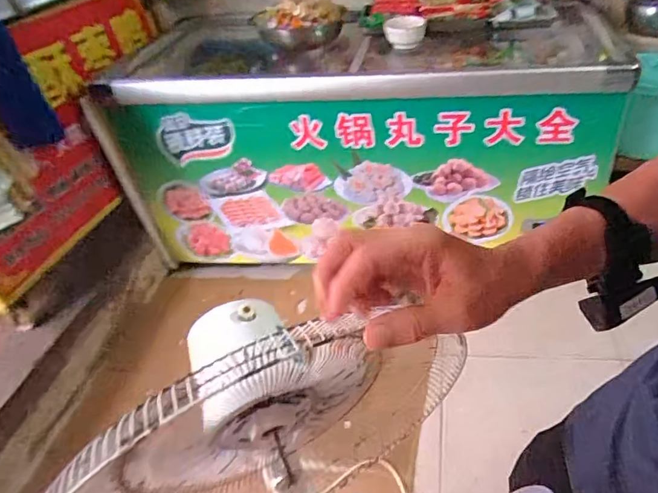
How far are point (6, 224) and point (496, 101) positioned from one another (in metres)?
1.40

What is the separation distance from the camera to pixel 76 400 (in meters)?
1.63

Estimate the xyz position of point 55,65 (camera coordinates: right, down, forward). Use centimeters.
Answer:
(-78.1, -53.2, 154.9)

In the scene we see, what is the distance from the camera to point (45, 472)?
1.49m

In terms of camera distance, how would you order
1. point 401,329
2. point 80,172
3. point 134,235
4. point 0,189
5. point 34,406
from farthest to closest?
1. point 134,235
2. point 80,172
3. point 34,406
4. point 0,189
5. point 401,329

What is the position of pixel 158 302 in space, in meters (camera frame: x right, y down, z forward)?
(-0.599, 0.199, 1.884)

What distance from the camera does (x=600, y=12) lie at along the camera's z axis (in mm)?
1603

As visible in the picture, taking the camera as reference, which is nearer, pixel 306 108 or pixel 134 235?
pixel 306 108

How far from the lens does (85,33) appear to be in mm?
1764

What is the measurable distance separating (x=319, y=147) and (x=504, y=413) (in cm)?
99.7

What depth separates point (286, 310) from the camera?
187.5cm

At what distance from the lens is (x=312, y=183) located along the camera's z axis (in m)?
1.70

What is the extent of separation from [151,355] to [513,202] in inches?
53.24

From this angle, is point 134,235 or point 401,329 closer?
point 401,329

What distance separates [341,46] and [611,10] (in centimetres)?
99.0

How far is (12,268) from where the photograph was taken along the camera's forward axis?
1.51m

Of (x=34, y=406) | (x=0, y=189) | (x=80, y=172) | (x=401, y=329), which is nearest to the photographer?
(x=401, y=329)

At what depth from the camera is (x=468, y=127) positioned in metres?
1.45

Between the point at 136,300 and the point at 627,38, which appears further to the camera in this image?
the point at 136,300

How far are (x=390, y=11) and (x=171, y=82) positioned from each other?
0.78 m

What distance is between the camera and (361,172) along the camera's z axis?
5.347ft

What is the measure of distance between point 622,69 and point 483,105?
0.39 metres

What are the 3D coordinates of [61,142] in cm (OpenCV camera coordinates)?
(-83.7, -33.6, 170.2)
